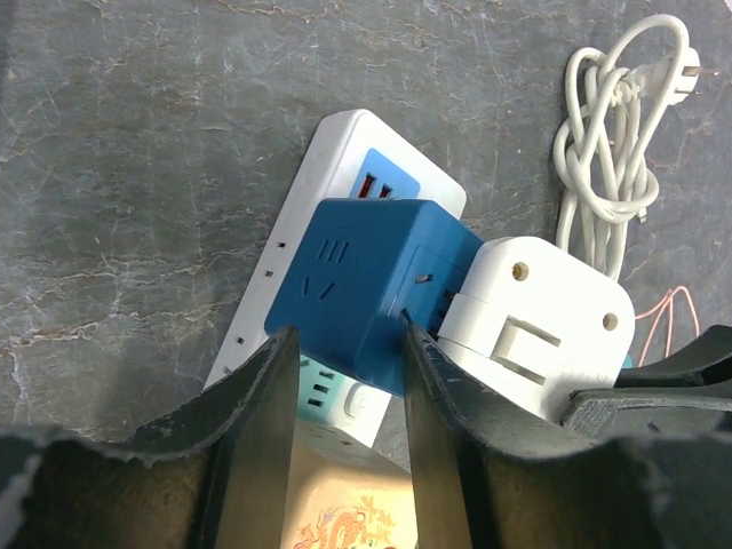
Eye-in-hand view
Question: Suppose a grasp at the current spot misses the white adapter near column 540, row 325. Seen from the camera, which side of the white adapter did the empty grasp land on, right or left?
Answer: Left.

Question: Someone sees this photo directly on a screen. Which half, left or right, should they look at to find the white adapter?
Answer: Right.

